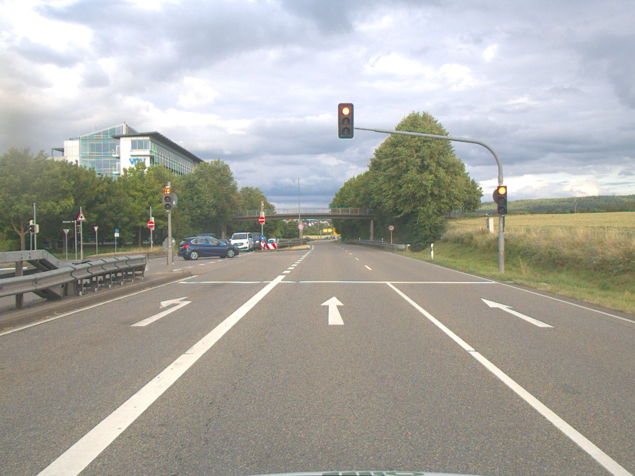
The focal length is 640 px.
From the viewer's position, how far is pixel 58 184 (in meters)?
64.5

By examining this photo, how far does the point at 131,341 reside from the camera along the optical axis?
926 centimetres

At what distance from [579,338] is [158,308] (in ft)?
26.9

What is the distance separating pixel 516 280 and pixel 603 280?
2.94m

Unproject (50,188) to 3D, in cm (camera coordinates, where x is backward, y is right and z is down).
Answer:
(-6500, -2663, -470)

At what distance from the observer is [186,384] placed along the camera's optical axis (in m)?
6.58

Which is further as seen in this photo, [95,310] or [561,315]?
[95,310]

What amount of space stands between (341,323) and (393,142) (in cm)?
5464

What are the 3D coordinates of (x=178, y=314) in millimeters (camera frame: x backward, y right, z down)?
(-12344, -2648, 1393)

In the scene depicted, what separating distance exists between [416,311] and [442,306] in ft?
4.09

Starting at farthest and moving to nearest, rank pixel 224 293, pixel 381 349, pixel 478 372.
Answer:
pixel 224 293 → pixel 381 349 → pixel 478 372

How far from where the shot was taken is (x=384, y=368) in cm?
726

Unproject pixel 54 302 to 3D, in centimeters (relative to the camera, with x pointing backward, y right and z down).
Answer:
(-1381, -557, 130)

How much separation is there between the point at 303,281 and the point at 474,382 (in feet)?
47.6

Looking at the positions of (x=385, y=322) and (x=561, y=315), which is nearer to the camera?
(x=385, y=322)

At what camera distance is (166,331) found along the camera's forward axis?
10310 millimetres

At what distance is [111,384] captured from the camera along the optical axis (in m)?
6.67

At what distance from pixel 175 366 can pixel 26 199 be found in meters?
61.9

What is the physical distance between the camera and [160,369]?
7.24 metres

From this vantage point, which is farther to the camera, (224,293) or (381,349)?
(224,293)

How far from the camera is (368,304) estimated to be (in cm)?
1398

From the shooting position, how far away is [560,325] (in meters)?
10.8

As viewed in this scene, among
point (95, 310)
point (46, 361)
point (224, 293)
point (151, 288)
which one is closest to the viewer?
point (46, 361)
